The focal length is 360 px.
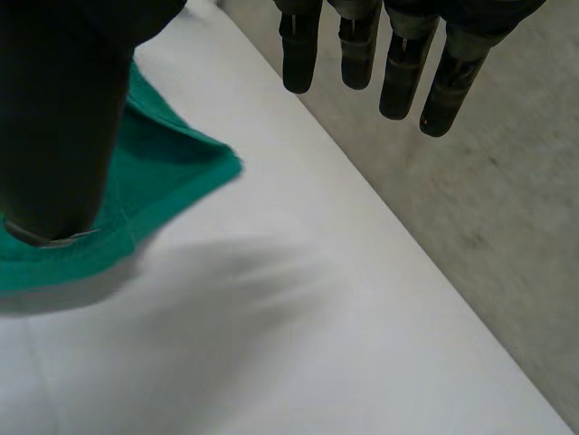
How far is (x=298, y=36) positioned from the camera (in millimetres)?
115

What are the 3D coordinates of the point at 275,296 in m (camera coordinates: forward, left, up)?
(0.287, 0.009, -0.066)

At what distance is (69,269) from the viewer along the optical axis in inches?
7.88

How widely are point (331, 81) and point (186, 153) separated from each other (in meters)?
0.434

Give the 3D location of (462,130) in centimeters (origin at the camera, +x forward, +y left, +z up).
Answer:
(54.7, -27.2, 12.9)

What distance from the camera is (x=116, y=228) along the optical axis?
238mm

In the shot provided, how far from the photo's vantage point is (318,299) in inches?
12.55

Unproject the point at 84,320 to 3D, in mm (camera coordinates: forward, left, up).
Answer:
(186, 106, -56)

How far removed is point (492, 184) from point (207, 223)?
0.439 metres

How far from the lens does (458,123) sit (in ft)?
1.807

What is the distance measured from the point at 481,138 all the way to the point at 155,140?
46.2cm

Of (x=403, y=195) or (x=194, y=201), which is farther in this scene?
(x=403, y=195)

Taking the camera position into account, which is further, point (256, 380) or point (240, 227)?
point (240, 227)

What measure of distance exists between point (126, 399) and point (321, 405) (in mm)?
130

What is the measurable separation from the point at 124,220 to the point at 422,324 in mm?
337

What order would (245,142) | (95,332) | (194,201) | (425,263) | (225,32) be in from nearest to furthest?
(95,332) → (194,201) → (245,142) → (425,263) → (225,32)

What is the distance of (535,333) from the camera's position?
0.500 meters

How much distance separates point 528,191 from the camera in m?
0.498

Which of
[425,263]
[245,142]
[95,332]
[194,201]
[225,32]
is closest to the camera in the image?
[95,332]

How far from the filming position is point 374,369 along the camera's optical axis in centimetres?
30.1

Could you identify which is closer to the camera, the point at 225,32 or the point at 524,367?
the point at 524,367

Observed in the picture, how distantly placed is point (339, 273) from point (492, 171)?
319 mm

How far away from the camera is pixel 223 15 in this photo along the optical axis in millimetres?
825
